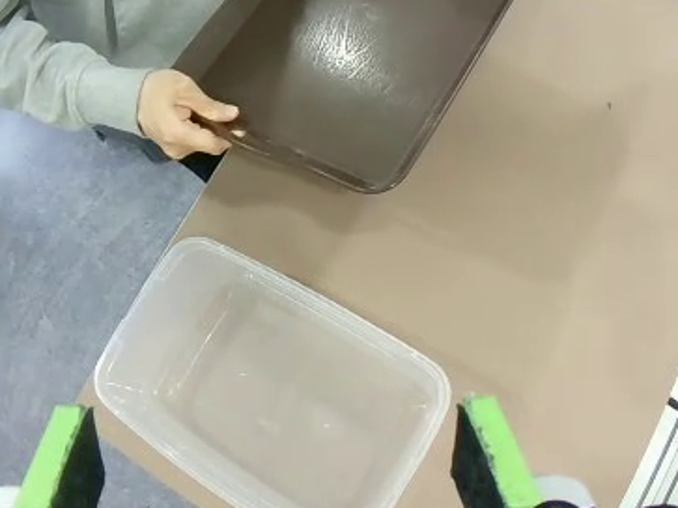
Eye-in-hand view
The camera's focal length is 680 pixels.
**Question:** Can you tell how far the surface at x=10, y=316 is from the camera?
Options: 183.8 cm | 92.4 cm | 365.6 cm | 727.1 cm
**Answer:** 183.8 cm

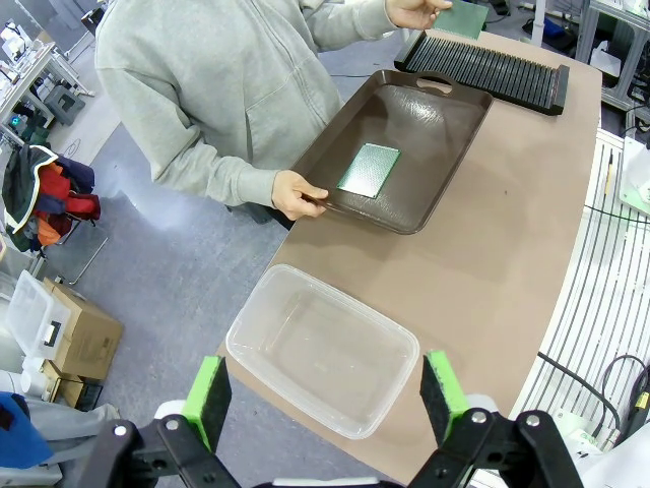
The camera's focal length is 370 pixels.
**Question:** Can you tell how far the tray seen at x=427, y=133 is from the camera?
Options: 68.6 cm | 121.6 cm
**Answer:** 68.6 cm

